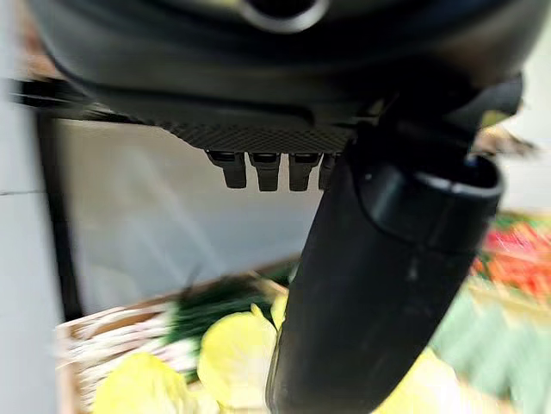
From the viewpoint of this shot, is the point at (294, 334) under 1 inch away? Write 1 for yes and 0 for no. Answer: 0
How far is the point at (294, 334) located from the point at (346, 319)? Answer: About 0.8 inches
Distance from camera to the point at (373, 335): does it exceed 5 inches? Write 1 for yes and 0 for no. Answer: 0
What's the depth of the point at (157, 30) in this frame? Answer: About 1.6 inches
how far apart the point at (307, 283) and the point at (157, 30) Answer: About 2.4 inches
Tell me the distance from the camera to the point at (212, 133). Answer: About 3.1 inches
